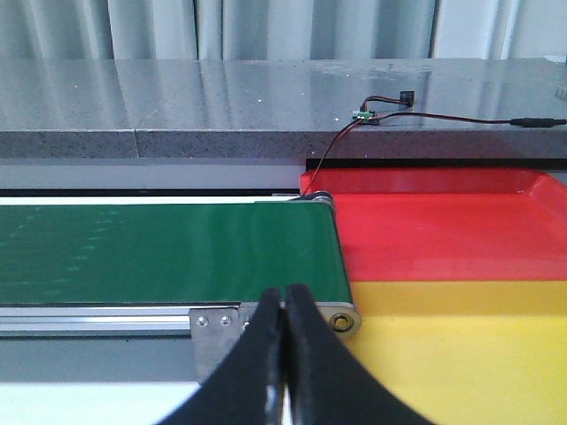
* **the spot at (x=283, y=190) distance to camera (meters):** 0.607
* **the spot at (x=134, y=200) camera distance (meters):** 0.591
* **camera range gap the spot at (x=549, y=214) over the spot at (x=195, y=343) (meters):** 0.229
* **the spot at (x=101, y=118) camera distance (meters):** 0.611
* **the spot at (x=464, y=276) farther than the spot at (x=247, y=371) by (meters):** 0.302
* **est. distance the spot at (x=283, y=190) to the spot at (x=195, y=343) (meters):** 0.333
